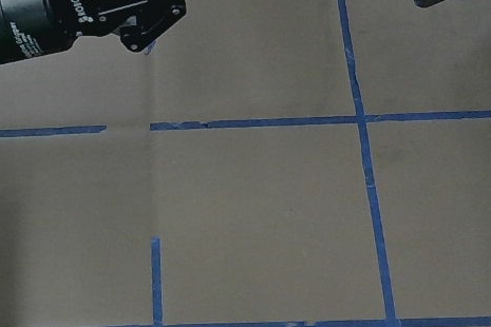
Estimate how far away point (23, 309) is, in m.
0.801
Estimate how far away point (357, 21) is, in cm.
93.3
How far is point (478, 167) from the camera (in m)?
0.840
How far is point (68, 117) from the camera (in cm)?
89.8
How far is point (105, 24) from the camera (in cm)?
51.8
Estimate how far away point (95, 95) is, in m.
0.908
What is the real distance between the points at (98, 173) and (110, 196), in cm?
3.2
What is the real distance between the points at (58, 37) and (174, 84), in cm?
41.5
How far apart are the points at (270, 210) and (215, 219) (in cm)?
6.3
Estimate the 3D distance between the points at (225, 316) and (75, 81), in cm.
33.6
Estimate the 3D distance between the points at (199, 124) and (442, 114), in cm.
28.6
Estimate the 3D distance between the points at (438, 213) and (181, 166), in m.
0.292
